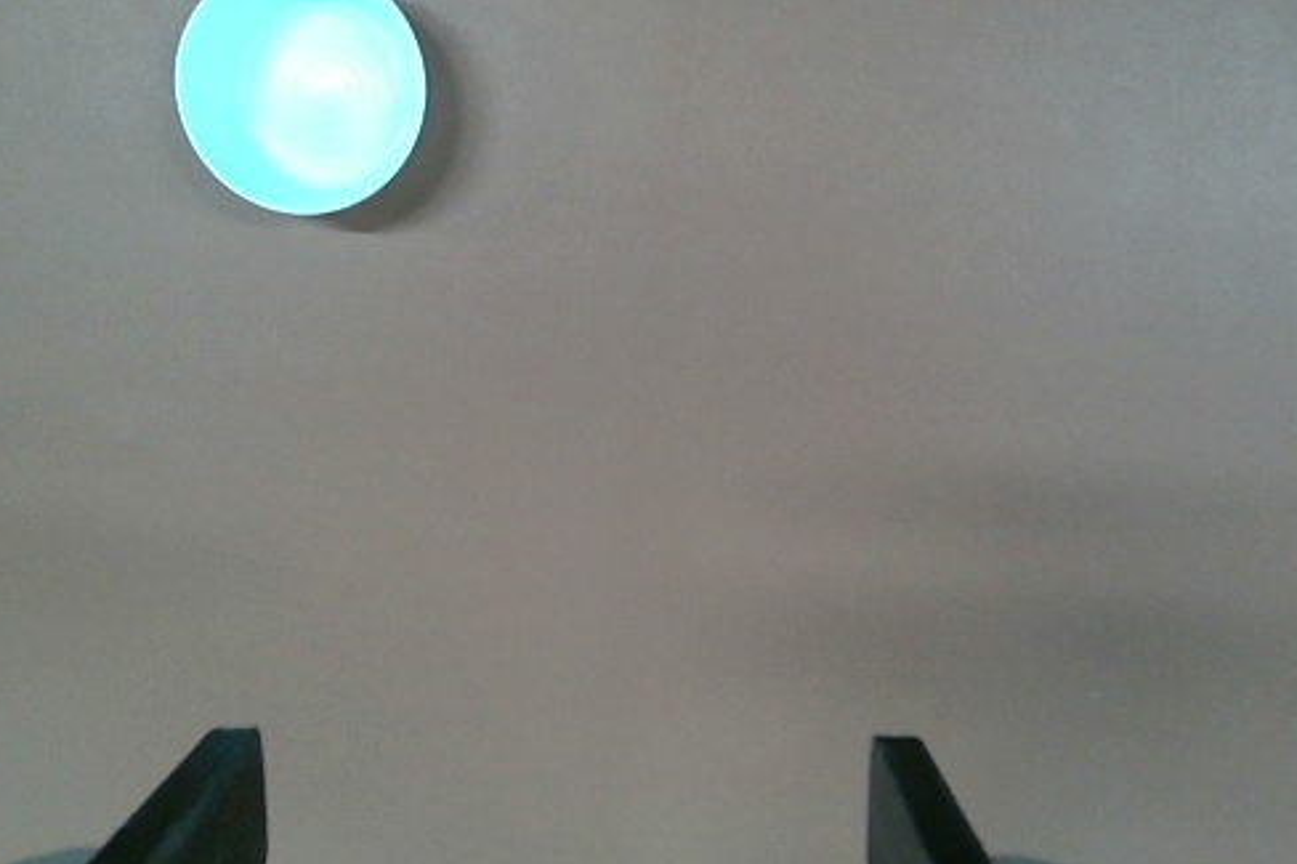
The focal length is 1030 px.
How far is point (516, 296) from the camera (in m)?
0.545
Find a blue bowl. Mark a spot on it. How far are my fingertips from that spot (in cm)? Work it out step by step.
Where the fingertips would meet: at (576, 758), depth ≈ 16.4 cm
Blue bowl: at (299, 54), depth ≈ 52.1 cm
Ahead = object depth − fingertip depth = 52.1 − 16.4 = 35.7 cm
Right of the fingertips ≈ -16.5 cm
Down from the fingertips ≈ -22.7 cm
Straight-line distance = √(ahead² + right² + down²) = √(35.7² + (-16.5)² + (-22.7)²) = 45.4 cm
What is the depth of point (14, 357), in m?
0.554
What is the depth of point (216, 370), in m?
0.554
